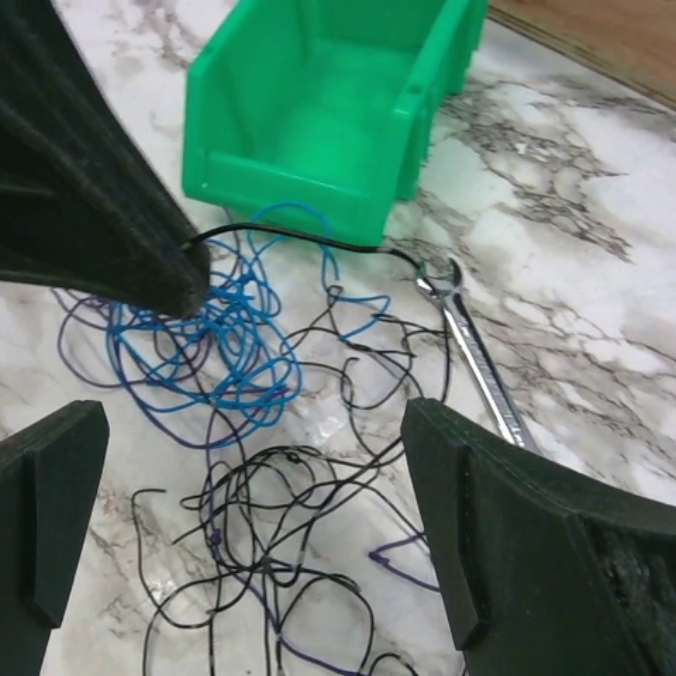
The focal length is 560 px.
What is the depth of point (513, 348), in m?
0.276
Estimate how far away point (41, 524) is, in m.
0.109
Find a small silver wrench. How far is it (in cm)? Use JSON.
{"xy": [442, 289], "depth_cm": 29.2}
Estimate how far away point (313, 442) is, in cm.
27.3
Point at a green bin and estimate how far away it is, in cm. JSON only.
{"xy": [317, 95], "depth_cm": 36.8}
